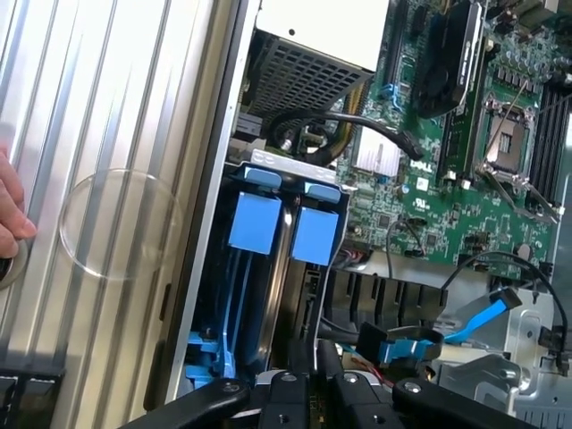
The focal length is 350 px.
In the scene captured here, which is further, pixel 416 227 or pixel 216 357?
pixel 416 227

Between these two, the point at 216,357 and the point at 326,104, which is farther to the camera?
the point at 326,104

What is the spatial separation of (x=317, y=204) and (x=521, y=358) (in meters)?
0.24

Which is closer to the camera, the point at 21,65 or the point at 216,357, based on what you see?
the point at 216,357

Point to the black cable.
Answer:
(357, 121)

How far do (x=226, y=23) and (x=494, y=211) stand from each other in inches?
13.38

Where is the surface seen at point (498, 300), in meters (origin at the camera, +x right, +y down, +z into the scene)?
(0.156, 0.060, 0.255)

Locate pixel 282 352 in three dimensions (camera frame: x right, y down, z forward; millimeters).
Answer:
(-1, 67, 176)

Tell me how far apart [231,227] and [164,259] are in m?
0.17

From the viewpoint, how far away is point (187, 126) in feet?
1.03

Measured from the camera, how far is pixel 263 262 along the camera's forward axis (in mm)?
183

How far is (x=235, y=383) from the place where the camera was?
0.340ft

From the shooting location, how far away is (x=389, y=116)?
1.131 ft

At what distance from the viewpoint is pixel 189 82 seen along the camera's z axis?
31.6 cm

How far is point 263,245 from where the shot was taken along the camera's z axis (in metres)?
0.17

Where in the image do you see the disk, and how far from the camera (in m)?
(256, 223), 0.166 m

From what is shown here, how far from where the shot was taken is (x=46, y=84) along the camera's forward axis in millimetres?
282

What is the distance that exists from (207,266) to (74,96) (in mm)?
203

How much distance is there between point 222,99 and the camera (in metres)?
0.15
